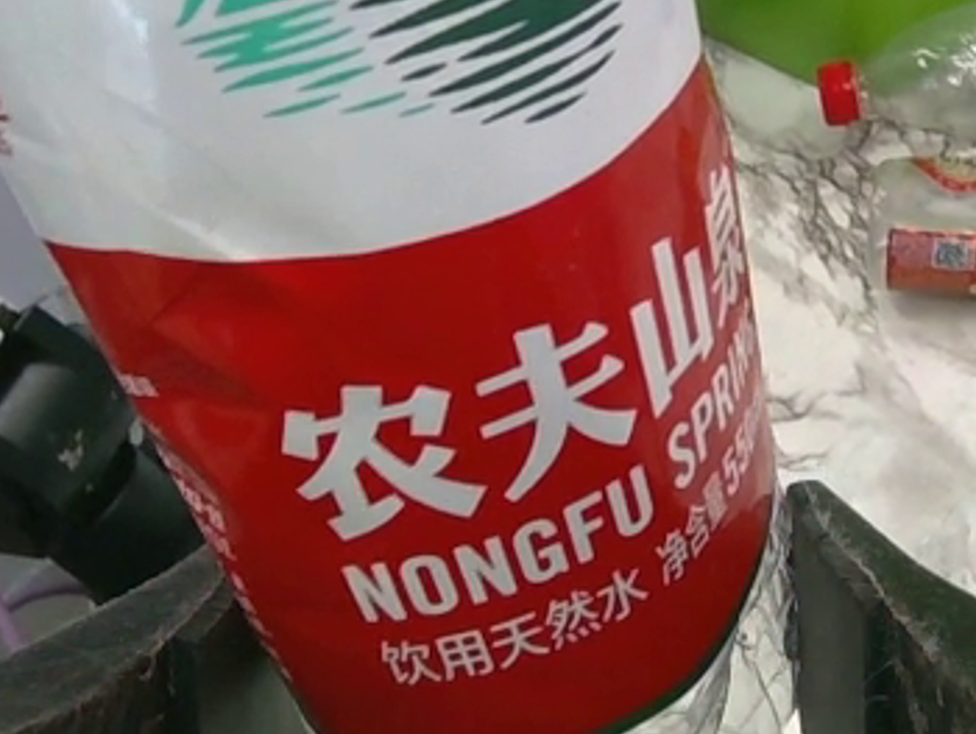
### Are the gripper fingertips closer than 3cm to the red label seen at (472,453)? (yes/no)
no

